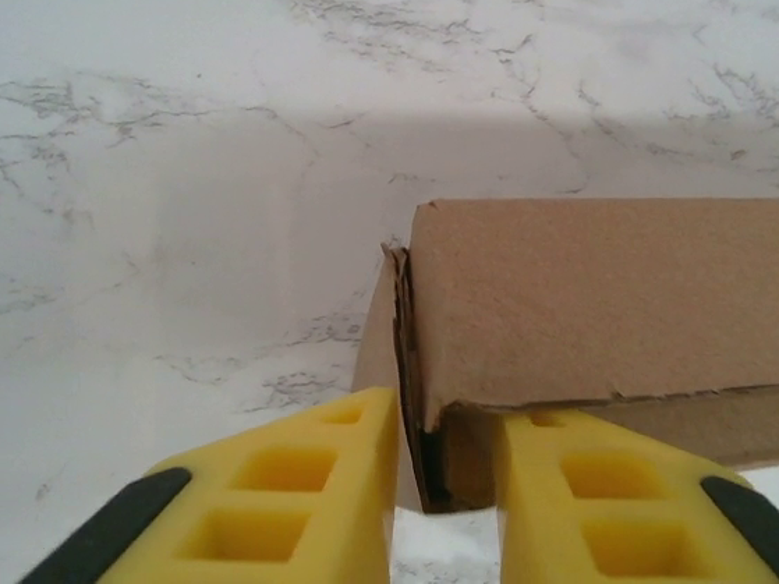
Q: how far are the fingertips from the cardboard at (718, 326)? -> Close to 5.1 centimetres.
